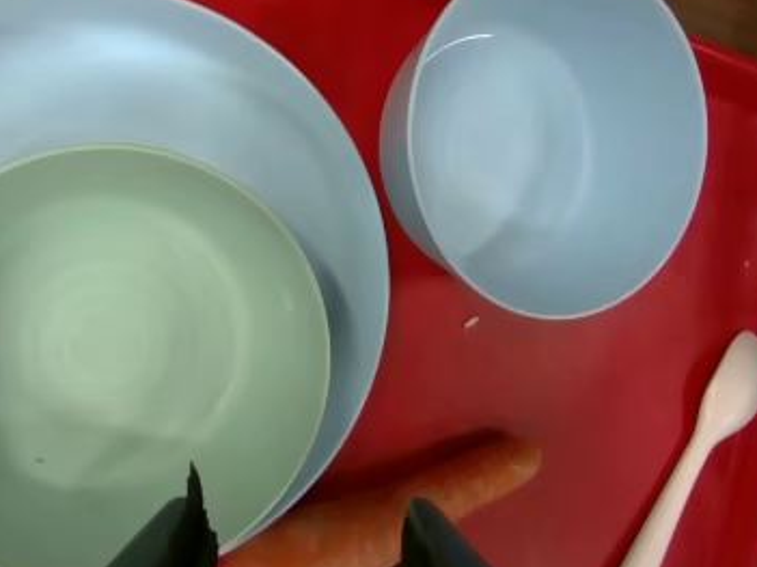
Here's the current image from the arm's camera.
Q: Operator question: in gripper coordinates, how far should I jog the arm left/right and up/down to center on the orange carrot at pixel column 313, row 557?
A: 0.3 cm right / 10.8 cm down
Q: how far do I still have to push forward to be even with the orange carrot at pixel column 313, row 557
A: 9.6 cm
